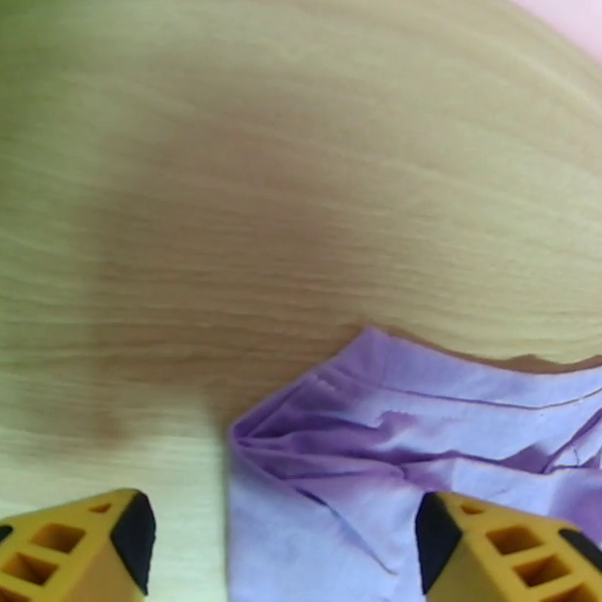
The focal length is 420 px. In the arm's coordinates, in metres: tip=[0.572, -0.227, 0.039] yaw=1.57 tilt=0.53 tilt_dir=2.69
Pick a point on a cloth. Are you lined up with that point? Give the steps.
Cloth: at (336, 460)
Going straight down, the gripper lands at: (266, 476)
Gap right in the image: about 0.021 m
Gap up in the image: about 0.003 m
Image right, in the arm's axes = (cos(yaw), sin(yaw)) = (cos(1.57), sin(1.57)) = (0.001, 1.000)
Image up, in the arm's axes = (-sin(yaw), cos(yaw)) = (-1.000, 0.001)
Move = gap right * image right + gap up * image up = 0.021 * (0.001, 1.000) + 0.003 * (-1.000, 0.001) = (-0.003, 0.021) m
Goal = tip + move = (0.572, -0.227) + (-0.003, 0.021) = (0.569, -0.206) m
Length of the move = sqrt((-0.003)^2 + 0.021^2) = 0.021 m
Lined up (within 0.02 m)? 0.021 >= 0.02, so no
